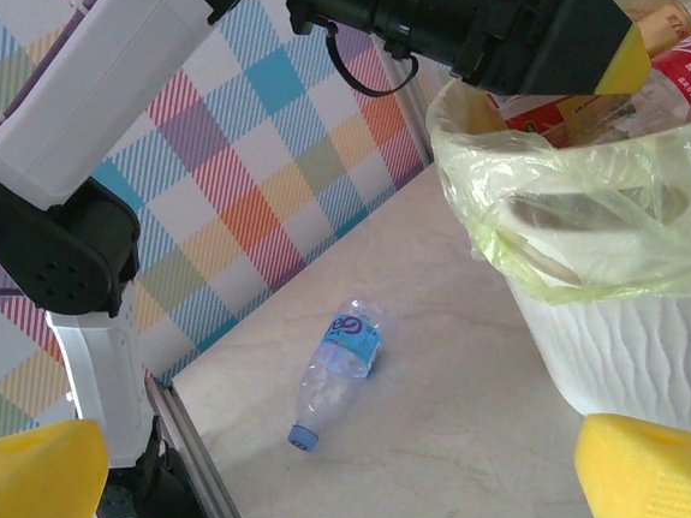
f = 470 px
the surface at (435,30) to the surface at (136,409) dist ... 16.0 inches.
the surface at (126,478) camera range ... 18.6 inches.
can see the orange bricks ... N.
